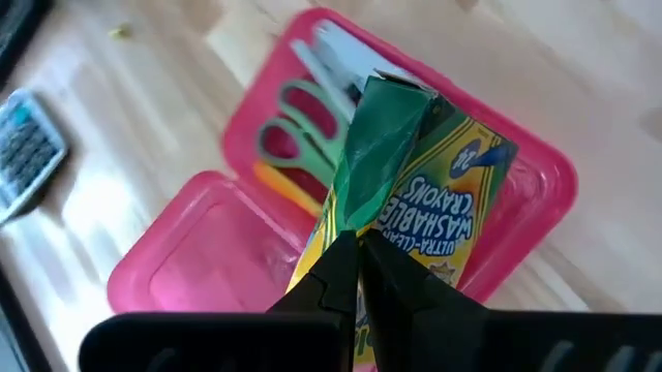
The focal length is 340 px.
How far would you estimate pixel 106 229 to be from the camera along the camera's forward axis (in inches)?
14.57

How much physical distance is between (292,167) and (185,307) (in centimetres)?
18.1

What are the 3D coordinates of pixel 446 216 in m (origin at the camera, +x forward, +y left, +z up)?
(0.119, -0.040, -0.010)

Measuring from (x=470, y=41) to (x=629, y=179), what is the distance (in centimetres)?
13.5

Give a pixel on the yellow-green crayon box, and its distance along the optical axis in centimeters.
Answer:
(415, 177), 11.1 centimeters

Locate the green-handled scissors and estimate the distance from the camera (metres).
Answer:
(300, 130), 0.274 metres

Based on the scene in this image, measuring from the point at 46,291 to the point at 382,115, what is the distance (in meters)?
0.50

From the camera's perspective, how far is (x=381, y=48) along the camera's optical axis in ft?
0.83

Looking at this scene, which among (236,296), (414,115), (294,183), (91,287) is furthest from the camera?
(91,287)

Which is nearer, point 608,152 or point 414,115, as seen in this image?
point 414,115

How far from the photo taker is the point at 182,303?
0.33 m

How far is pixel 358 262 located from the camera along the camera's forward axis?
0.275 ft

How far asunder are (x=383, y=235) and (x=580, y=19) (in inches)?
8.80

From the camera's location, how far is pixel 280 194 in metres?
0.28

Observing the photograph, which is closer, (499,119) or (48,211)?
(499,119)

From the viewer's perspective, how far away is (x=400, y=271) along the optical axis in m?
0.07

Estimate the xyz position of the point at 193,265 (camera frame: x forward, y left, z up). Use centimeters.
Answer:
(32.4, 13.5, -7.4)

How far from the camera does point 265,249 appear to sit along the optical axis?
29.6 cm

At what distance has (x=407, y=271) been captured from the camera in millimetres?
75
